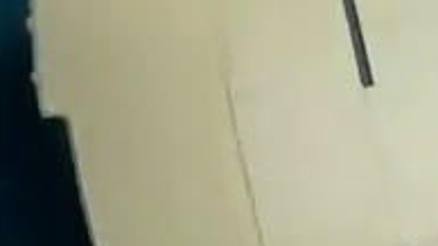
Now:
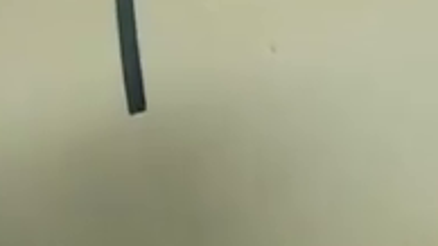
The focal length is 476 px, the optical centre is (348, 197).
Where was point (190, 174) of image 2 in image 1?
[408, 141]
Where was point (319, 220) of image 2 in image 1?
out of view
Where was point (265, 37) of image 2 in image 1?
out of view
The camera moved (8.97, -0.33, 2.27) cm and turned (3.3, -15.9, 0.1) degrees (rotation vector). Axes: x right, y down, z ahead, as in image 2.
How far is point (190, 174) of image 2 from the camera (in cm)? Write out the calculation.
Same point in image 1: (408, 141)
Lens distortion: too large to triangulate
Depth by eye: about 10.4 cm
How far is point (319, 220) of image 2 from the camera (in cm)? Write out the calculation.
Same point in image 1: out of view, so can't triangulate
Depth by eye: about 11.1 cm
